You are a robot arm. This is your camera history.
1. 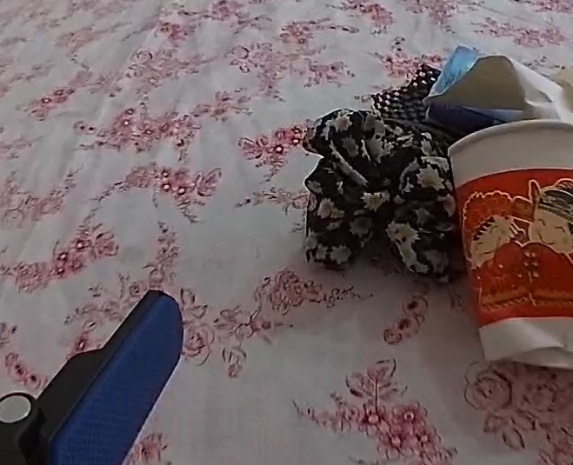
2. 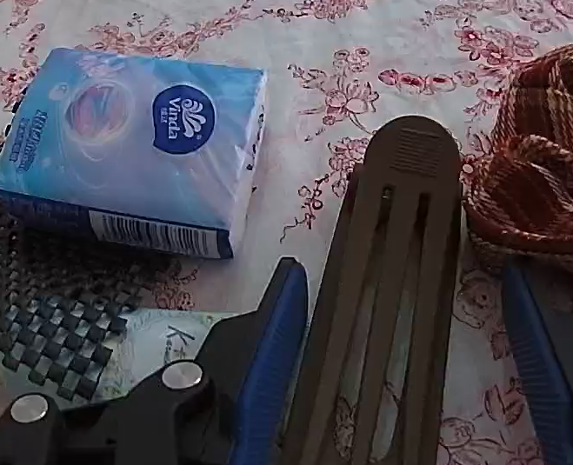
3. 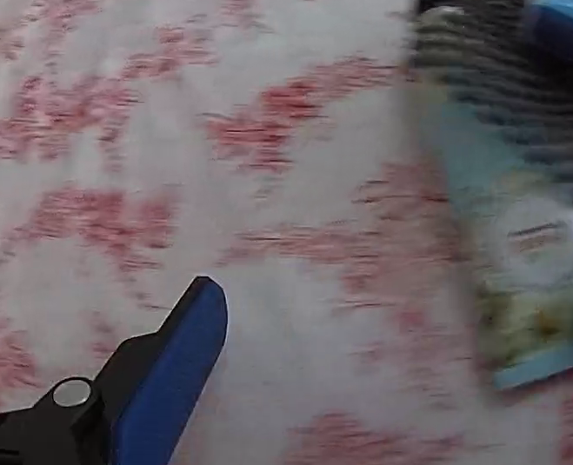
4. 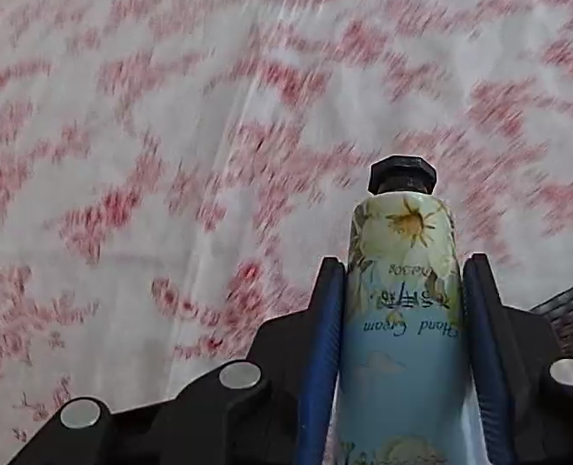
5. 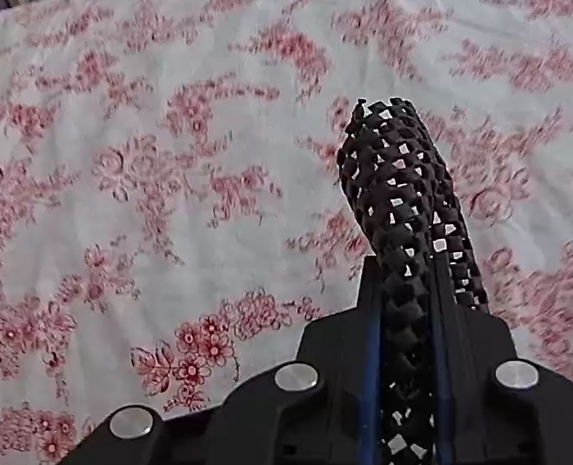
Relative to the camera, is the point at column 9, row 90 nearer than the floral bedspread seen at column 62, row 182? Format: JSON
{"answer": false}
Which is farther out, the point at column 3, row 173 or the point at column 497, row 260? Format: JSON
{"answer": "point at column 3, row 173"}
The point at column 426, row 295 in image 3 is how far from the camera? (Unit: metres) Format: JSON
{"answer_m": 0.127}
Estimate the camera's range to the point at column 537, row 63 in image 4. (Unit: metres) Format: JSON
{"answer_m": 0.252}
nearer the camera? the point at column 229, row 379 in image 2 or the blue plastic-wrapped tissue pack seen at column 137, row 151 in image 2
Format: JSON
{"answer": "point at column 229, row 379 in image 2"}
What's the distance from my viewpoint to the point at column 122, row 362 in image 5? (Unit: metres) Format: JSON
{"answer_m": 0.187}
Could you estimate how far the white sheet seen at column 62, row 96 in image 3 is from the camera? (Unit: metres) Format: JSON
{"answer_m": 0.187}
